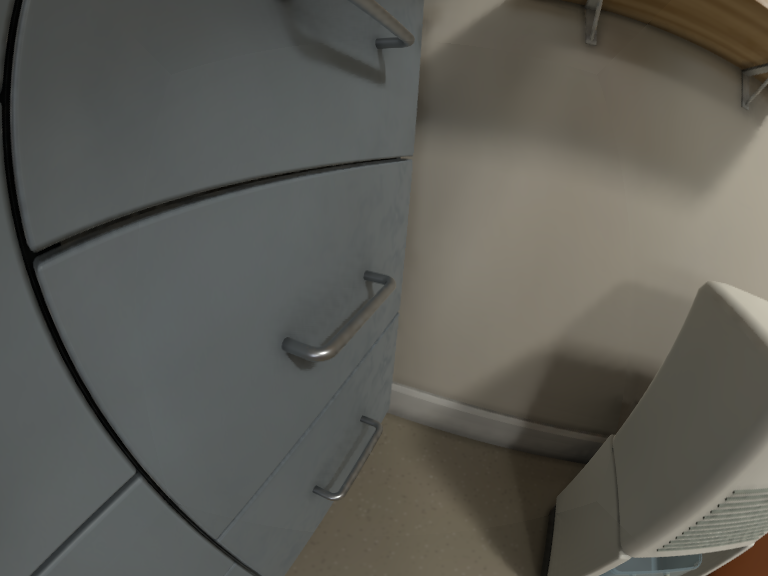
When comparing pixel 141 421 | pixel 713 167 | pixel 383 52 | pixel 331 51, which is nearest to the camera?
pixel 141 421

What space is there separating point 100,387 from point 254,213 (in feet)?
0.408

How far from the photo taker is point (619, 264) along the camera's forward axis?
16.19 inches

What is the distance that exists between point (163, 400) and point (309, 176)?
0.170 meters

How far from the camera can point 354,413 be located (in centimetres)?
42.0

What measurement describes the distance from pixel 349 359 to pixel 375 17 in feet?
1.097

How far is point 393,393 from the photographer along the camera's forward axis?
70.0 cm

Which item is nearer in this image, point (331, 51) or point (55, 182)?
point (55, 182)

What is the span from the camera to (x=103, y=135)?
0.243 feet

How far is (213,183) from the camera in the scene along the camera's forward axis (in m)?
0.135

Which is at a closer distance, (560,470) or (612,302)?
(612,302)

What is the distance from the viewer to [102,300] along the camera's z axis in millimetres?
91

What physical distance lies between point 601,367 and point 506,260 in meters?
0.289

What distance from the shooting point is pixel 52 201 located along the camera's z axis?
6.3 centimetres

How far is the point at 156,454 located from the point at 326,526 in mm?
490

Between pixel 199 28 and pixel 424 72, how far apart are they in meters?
0.418

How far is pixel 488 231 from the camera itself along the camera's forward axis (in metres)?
0.485

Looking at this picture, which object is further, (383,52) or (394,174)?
(394,174)

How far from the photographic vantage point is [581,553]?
28.2 centimetres

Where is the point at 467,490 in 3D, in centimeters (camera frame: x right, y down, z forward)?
(17.3, 41.9, 54.5)

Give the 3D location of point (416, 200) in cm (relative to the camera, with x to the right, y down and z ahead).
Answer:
(5.4, -14.6, 51.2)

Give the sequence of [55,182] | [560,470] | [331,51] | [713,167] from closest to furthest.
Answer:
[55,182] → [331,51] → [713,167] → [560,470]

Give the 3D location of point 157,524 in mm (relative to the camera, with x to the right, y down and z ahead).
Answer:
(-139, 145, 118)
